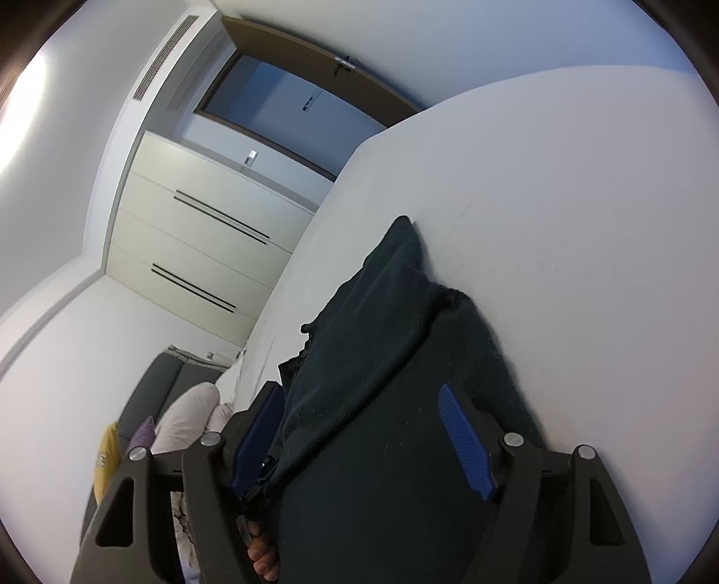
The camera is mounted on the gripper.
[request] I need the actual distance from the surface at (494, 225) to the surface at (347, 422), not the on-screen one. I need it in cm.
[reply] Looks like 18.2 cm.
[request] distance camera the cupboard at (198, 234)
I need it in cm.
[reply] It's about 208.9 cm away.
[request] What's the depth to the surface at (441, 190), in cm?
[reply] 25.3 cm from the camera.
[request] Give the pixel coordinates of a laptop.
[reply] I don't see any laptop in this image.
